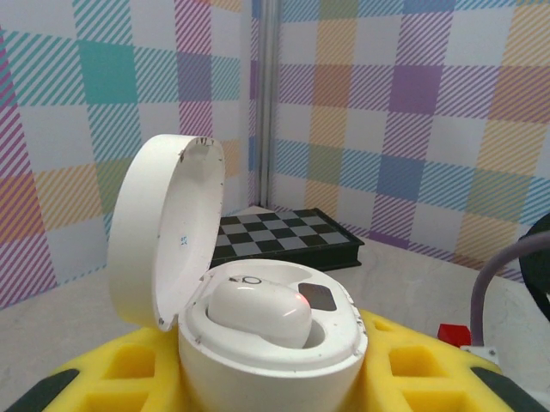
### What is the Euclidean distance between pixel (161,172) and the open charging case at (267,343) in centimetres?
3.5

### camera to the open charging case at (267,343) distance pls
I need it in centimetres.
5.7

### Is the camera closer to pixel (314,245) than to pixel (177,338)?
No

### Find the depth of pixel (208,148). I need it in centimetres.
8.7

